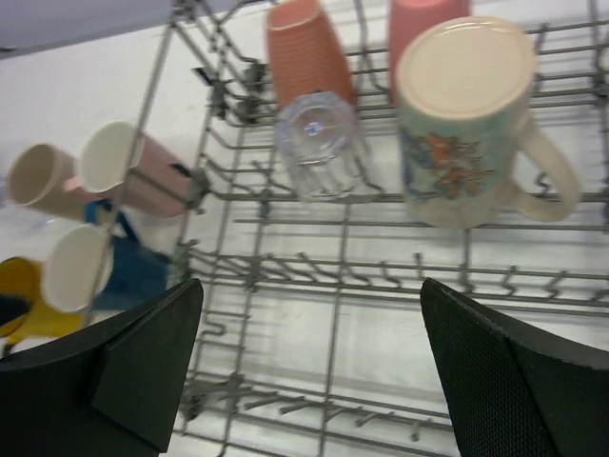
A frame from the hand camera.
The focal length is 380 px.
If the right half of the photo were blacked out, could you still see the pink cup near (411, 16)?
no

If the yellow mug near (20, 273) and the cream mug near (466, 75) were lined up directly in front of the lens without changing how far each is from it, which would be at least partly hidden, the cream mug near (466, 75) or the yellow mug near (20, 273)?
the yellow mug

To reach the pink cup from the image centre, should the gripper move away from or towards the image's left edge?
away from

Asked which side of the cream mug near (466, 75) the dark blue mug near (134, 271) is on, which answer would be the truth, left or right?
left

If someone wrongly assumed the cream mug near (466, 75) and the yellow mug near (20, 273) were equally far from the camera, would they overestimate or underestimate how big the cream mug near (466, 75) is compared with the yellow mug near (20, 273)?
overestimate

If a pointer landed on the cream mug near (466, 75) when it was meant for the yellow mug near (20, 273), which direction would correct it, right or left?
left

